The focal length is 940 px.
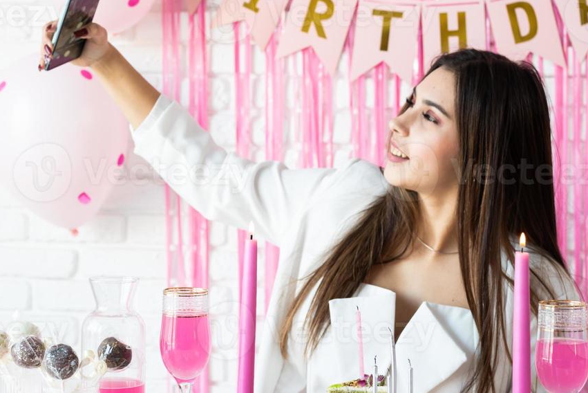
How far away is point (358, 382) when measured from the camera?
48.2 inches

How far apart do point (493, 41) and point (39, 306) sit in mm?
1335

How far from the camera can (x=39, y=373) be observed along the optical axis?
3.85ft

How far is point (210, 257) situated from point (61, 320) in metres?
0.43

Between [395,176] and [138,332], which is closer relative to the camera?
[138,332]

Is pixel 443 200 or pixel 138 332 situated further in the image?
pixel 443 200

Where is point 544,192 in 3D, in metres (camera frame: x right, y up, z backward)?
(0.52, 0.01, -1.96)

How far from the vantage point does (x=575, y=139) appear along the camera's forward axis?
2279 millimetres

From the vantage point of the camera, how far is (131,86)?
1.94 metres

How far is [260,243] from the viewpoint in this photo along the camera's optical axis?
2.34 metres

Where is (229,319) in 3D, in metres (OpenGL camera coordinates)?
(-0.16, -0.31, -2.40)

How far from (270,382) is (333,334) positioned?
197 millimetres

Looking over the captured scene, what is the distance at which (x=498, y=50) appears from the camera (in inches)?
89.6

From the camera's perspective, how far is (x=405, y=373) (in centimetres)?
116

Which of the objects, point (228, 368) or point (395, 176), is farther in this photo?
point (228, 368)

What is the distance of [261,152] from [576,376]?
4.43 feet

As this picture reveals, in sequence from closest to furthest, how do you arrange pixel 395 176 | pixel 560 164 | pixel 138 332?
pixel 138 332, pixel 395 176, pixel 560 164

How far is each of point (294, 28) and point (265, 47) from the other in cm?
9

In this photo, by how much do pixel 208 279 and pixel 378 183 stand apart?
58cm

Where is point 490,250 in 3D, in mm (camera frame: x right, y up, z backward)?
(390, -106, -1876)

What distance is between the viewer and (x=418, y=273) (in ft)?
6.28

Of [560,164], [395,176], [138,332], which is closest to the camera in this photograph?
[138,332]

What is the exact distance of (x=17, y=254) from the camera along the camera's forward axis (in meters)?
2.45
